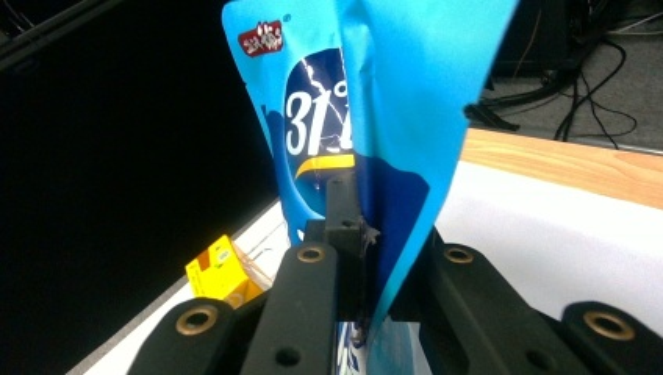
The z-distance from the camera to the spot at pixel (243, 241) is 17.6 inches.
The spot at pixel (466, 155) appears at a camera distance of 16.5 inches.
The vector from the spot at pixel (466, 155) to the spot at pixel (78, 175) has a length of 37.8 inches.
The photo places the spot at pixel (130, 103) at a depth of 35.2 inches.
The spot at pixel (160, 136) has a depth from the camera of 37.7 inches.
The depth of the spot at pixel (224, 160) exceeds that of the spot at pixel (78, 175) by 7.2 inches.
